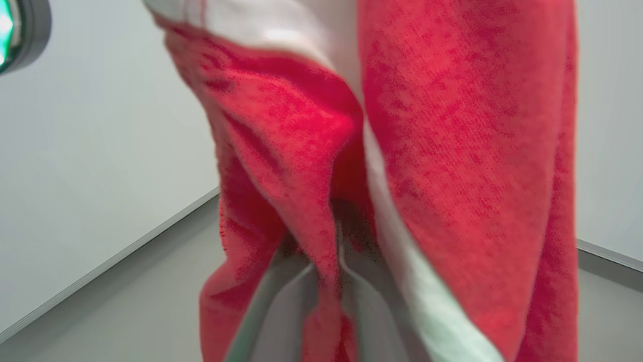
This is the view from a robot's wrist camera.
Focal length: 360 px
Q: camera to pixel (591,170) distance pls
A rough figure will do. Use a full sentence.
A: The distance between the lens and pixel (591,170) is 55 centimeters.
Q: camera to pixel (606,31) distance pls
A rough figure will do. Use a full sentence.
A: The distance between the lens and pixel (606,31) is 44 centimeters.
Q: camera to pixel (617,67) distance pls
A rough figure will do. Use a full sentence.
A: The distance between the lens and pixel (617,67) is 45 centimeters.
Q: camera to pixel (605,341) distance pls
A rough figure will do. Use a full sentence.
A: The distance between the lens and pixel (605,341) is 57 centimeters.
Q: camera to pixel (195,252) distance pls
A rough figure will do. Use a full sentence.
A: The distance between the lens and pixel (195,252) is 75 centimeters.
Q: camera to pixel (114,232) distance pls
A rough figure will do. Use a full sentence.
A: The distance between the lens and pixel (114,232) is 67 centimeters.
